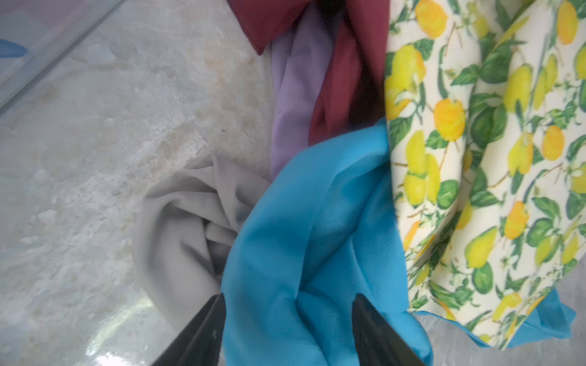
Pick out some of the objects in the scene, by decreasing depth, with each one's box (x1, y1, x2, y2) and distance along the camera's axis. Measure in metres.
- purple cloth: [271, 3, 334, 179], 0.161 m
- gray cloth: [132, 154, 269, 329], 0.137 m
- blue cloth: [222, 123, 433, 366], 0.121 m
- maroon cloth: [228, 0, 389, 145], 0.117 m
- lemon print cloth: [384, 0, 586, 349], 0.115 m

